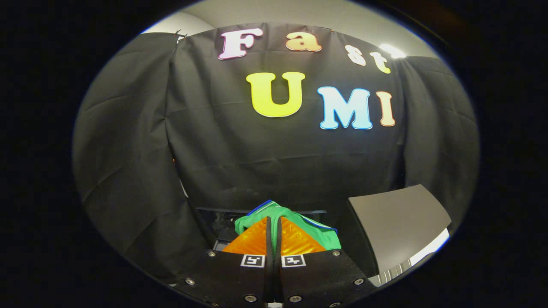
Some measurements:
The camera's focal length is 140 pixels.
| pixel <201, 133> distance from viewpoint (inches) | 25.7 |
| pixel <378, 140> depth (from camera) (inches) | 30.7 |
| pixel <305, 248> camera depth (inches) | 3.1 |
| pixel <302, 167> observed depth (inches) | 33.5 |
